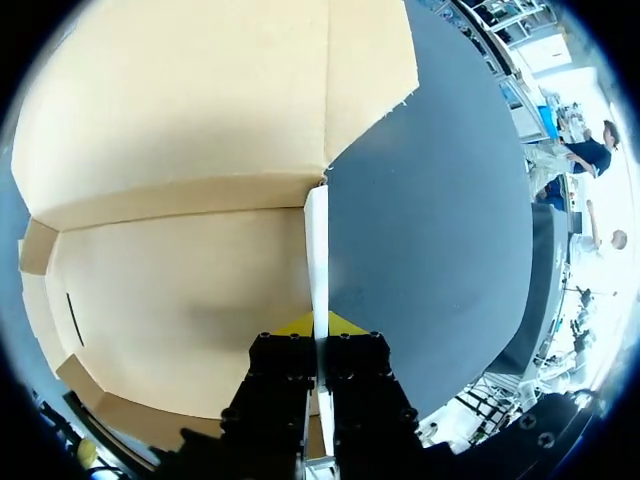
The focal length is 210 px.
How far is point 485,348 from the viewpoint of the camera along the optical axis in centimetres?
20.2

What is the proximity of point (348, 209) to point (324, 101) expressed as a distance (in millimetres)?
68

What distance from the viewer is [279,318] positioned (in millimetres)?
111

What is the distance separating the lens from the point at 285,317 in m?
0.111

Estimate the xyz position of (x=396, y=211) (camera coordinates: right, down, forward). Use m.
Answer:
(0.050, -0.020, 0.136)

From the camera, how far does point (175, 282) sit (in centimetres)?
10.0

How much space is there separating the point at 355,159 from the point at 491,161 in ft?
0.681

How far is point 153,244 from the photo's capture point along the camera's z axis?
0.316 ft

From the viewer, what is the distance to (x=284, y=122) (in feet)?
0.222

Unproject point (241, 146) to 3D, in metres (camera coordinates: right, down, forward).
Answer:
(-0.029, -0.034, 0.067)

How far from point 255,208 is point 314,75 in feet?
0.228

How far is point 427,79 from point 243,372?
11.84 inches

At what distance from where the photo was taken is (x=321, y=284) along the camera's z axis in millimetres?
80

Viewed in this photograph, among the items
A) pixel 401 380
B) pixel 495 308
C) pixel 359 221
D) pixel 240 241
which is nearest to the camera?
pixel 240 241

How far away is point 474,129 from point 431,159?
0.116 metres

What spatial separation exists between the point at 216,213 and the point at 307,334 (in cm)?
7.5

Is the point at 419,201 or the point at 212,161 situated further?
the point at 419,201

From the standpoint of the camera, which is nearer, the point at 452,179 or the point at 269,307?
the point at 269,307

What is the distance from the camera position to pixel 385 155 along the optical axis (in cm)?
13.2

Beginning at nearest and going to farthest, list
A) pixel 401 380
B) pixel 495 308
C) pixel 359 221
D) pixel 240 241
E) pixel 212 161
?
1. pixel 212 161
2. pixel 240 241
3. pixel 359 221
4. pixel 401 380
5. pixel 495 308

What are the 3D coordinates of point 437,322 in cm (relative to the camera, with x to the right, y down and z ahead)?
(10.2, 7.2, 15.5)

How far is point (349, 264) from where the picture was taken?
0.125 metres

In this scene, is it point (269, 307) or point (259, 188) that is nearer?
point (259, 188)
